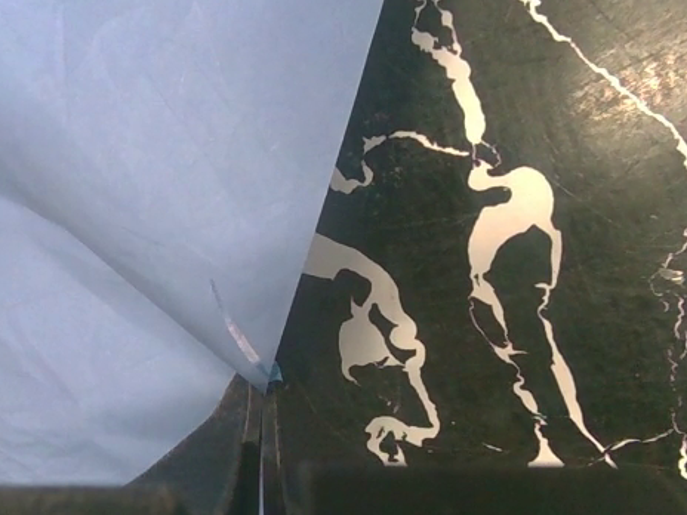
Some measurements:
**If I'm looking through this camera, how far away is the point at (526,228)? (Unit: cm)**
That's 14.3 cm.

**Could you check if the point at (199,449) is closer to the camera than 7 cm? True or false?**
False.

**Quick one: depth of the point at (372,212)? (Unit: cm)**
About 14.9 cm from the camera.

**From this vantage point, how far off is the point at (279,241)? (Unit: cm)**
The depth is 15.3 cm.

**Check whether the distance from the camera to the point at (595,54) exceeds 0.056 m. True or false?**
True.

